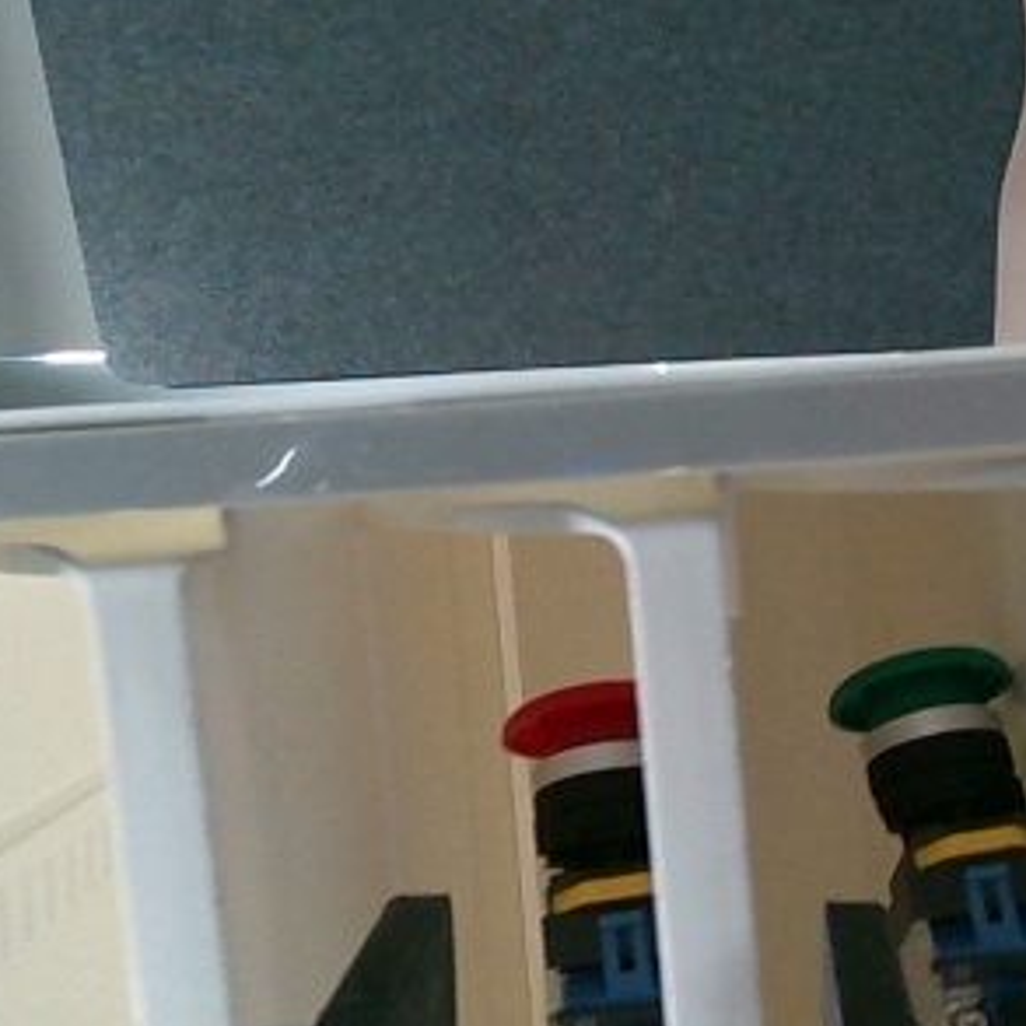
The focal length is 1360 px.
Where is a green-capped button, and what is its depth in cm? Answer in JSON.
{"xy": [922, 691], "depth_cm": 27.1}
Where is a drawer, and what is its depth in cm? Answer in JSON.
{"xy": [684, 705], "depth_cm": 17.1}
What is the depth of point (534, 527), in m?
0.176
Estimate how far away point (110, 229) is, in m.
2.536
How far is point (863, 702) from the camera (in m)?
0.278
